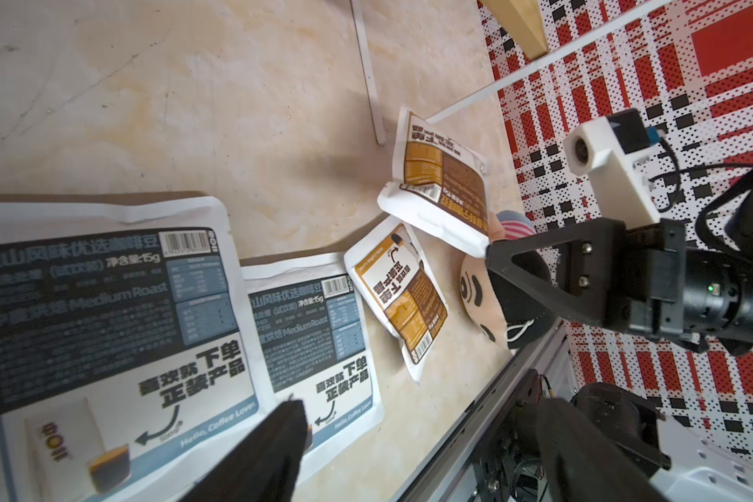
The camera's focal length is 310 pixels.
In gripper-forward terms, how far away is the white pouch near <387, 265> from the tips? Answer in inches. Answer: Approximately 6.3 in.
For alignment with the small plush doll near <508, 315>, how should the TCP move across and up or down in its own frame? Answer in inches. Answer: The gripper should go 3.4 in right and 4.7 in down.
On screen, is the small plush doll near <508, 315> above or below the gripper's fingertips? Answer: In the image, the small plush doll near <508, 315> is above the gripper's fingertips.
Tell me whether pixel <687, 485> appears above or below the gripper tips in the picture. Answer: In the picture, pixel <687, 485> is below the gripper tips.
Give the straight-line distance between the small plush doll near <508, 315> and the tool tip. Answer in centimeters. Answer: My estimate: 23.6 cm.
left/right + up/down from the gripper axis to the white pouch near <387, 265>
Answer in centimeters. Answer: In the end effector's frame, pointing the fingers straight at the white pouch near <387, 265> calls for a shift of 2.8 cm left and 4.9 cm down.
